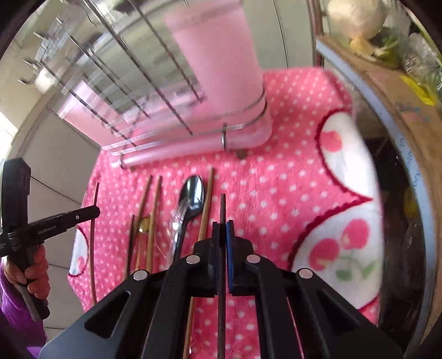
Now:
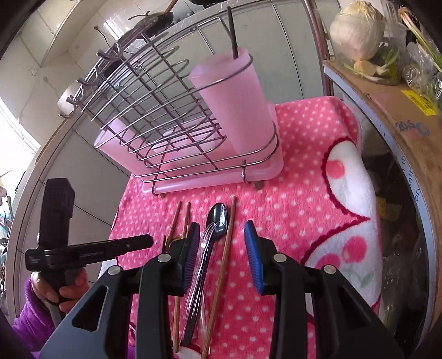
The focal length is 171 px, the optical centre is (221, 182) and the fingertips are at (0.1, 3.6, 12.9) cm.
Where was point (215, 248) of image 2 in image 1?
[189, 230]
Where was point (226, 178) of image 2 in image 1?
[204, 146]
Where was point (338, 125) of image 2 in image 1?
[333, 96]
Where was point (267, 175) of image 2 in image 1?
[252, 143]
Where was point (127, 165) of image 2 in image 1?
[95, 137]
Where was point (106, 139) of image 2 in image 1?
[70, 107]
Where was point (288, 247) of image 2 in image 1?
[278, 229]
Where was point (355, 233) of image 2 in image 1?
[356, 215]
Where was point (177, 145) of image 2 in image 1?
[149, 109]
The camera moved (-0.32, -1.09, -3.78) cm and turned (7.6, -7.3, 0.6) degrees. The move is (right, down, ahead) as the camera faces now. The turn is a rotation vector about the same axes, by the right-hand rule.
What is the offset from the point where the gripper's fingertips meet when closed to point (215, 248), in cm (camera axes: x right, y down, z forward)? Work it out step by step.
Match in image 1: (189, 230)
Lens distortion: small
With the camera's turn undone = (189, 230) rotated by (-7.6, 7.3, -0.6) degrees = (211, 255)
Shift in y = 255 - 248 = 7 px, too small to triangulate
Estimated depth ≈ 21.9 cm
Right of the camera ≈ -0.8 cm
Down from the camera ≈ 9.0 cm
From the fingertips = (right, down, depth) - fingertips = (-0.8, 9.0, 21.9) - (0.1, 3.6, 12.9) = (-0.9, 5.4, 9.0) cm
If I closed now, would that point be between the fingertips? no
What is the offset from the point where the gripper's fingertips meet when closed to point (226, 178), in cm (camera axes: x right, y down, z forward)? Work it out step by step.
Match in image 1: (204, 146)
Lens distortion: small
With the camera's turn undone = (204, 146) rotated by (-7.6, 7.3, -0.6) degrees = (226, 169)
Shift in y = 169 - 178 = -9 px, too small to triangulate
Estimated depth ≈ 23.2 cm
Right of the camera = (x - centre x) · depth / focal length = (226 - 221) · 23.2 / 171 = 0.7 cm
Down from the camera = (y - centre y) · depth / focal length = (178 - 182) · 23.2 / 171 = -0.5 cm
From the fingertips = (right, down, depth) - fingertips = (0.7, -0.5, 23.2) - (0.1, 3.6, 12.9) = (0.6, -4.1, 10.3) cm
If I closed now, would that point be between the fingertips? no
